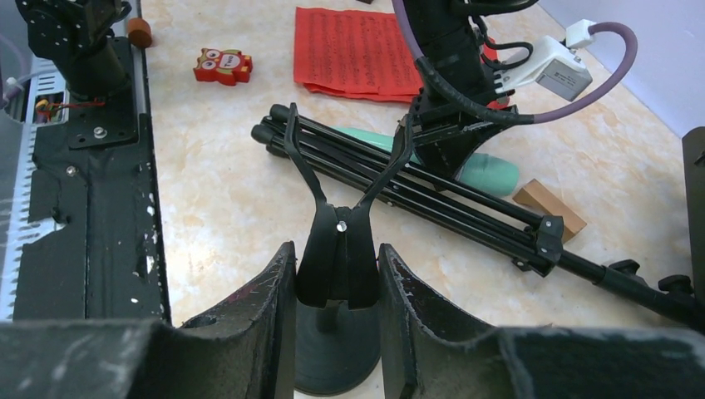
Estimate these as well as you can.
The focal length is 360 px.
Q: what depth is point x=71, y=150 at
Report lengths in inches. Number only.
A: 15.5
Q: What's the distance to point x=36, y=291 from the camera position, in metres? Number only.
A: 0.312
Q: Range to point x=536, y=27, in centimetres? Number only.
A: 64.6
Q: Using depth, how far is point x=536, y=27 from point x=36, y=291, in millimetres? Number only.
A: 800
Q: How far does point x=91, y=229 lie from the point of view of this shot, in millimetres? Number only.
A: 351
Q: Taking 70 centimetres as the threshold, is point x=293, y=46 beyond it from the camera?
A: no
